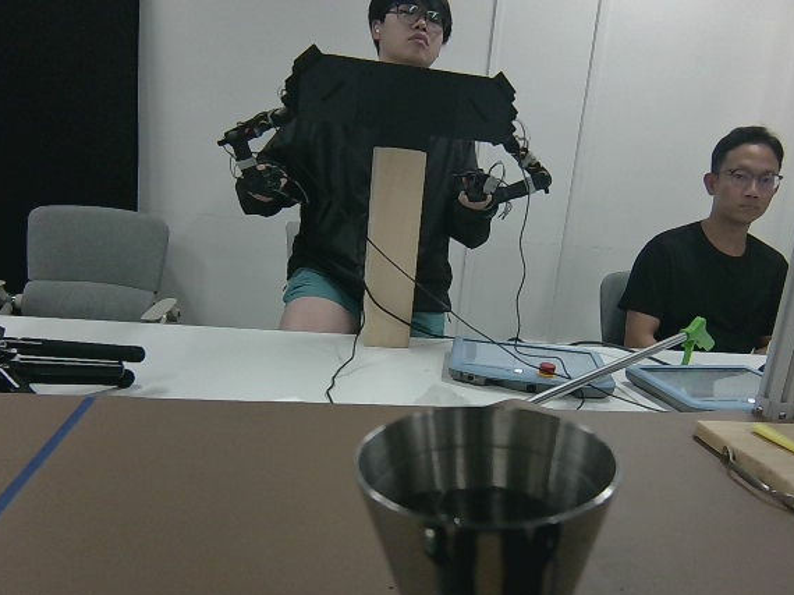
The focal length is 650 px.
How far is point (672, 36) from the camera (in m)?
2.592
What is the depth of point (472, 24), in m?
2.430
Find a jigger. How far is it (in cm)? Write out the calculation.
Position in the image: (481, 574)
Opposite edges: (379, 537), (594, 537)
Size in the image = 594 − 379 = 215 px
True size ≈ 6.6 cm
Depth = focal length × true size ÷ size in the image = 650 × 6.6 ÷ 215 = 20.0 cm
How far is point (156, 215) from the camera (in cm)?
235.1
